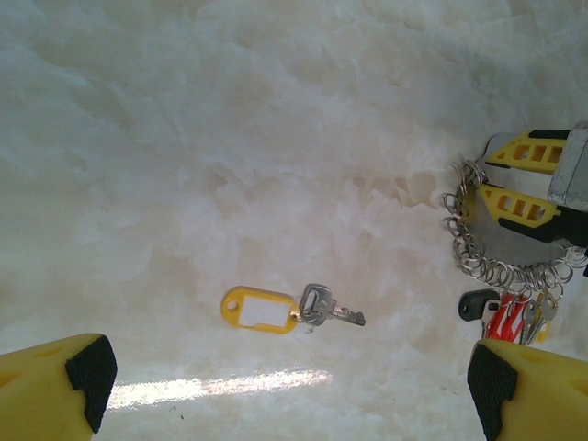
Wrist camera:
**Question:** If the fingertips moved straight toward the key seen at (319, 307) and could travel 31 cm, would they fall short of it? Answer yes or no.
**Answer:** No.

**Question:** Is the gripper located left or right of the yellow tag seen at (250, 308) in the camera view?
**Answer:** Right.

